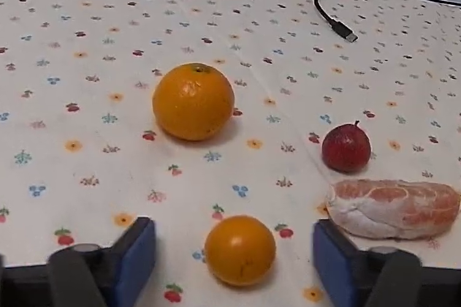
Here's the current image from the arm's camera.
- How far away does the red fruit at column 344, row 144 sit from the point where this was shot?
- 222 millimeters.
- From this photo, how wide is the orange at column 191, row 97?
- 37 millimeters.
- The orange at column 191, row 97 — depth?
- 209 millimeters.
